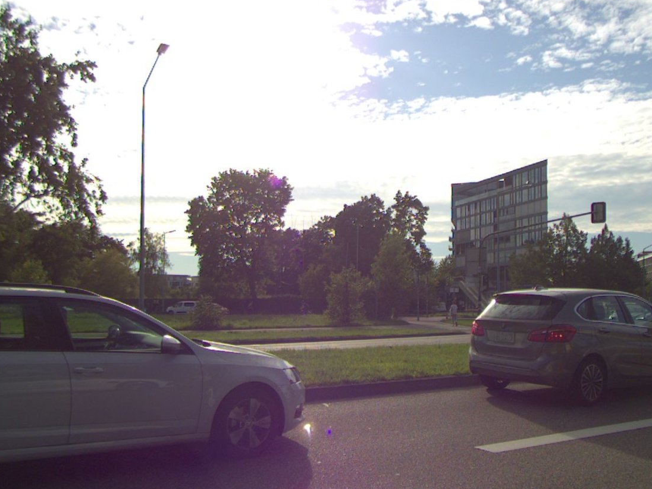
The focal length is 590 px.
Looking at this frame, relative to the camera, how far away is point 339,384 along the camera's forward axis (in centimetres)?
830

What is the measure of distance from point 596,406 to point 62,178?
19.1 m

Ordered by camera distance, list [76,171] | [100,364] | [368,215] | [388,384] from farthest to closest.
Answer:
[368,215], [76,171], [388,384], [100,364]

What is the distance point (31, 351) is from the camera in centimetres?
424

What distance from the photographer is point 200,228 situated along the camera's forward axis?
258 feet

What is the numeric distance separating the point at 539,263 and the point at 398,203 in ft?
69.8

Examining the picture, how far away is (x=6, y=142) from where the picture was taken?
61.8 ft

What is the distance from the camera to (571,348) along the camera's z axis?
7.79 meters

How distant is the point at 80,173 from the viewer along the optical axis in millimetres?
20427

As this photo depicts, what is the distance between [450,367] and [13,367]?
718 centimetres

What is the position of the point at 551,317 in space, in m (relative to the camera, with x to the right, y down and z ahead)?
(3.02, 0.95, 7.94)

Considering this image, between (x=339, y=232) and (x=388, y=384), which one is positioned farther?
(x=339, y=232)

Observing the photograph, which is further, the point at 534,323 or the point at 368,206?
the point at 368,206

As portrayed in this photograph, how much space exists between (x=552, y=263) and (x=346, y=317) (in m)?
51.2

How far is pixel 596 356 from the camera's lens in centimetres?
827

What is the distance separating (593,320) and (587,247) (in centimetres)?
7842

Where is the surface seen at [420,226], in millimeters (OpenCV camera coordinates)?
(12143, -2191, 76647)

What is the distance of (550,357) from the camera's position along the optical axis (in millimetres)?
7796

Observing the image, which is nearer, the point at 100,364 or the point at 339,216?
the point at 100,364

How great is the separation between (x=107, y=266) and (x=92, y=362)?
77.8 meters

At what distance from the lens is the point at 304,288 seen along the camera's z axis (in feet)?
244

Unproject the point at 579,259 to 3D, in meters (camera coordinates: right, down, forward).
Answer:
(32.67, 1.99, 77.16)

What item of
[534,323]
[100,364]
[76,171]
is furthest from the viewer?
[76,171]
